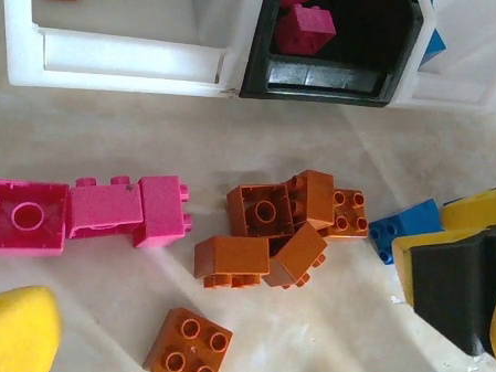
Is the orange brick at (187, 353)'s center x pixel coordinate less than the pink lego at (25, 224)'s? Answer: no
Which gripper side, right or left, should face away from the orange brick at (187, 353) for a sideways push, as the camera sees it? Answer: right
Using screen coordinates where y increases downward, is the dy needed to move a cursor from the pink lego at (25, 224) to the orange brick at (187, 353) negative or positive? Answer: positive
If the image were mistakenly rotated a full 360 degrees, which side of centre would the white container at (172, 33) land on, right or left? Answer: left
